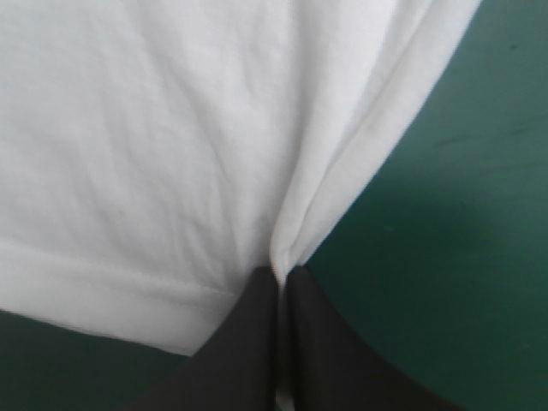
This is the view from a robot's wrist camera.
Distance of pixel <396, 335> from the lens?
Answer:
11.2 cm, roughly.
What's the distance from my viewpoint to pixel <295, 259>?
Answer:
That's 11.0 cm.
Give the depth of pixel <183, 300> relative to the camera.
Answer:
Roughly 12.0 cm from the viewpoint.
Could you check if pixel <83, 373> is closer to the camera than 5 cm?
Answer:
Nope
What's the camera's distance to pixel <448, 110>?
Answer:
I'd say 9.2 cm.
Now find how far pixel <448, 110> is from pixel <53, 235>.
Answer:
Looks like 10.2 cm.
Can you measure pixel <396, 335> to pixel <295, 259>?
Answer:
Roughly 3.3 cm in a straight line.
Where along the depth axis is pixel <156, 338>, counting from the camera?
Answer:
I'd say 12.2 cm.
